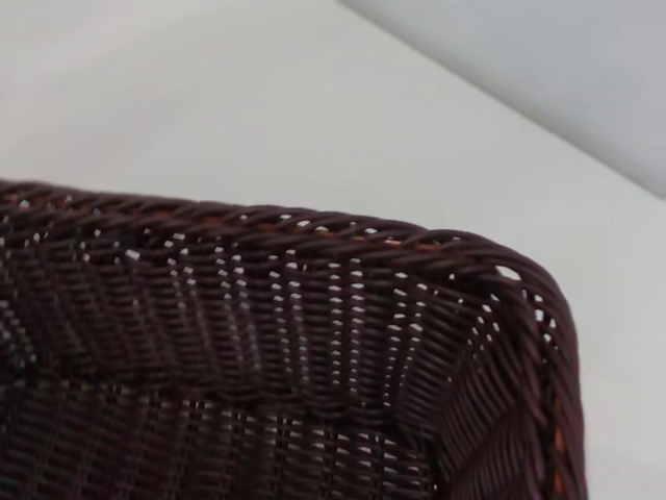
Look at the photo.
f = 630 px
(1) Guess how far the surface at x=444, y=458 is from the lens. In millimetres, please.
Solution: Its depth is about 305 millimetres.
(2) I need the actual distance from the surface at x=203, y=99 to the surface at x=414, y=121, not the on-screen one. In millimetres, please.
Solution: About 159 millimetres apart.
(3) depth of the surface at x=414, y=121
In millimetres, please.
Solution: Estimated at 473 millimetres.
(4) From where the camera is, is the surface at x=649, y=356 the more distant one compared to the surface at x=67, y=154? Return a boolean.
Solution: False
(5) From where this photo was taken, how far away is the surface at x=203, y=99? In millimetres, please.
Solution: Its depth is about 475 millimetres.
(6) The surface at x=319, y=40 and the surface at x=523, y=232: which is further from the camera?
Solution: The surface at x=319, y=40 is the more distant one.
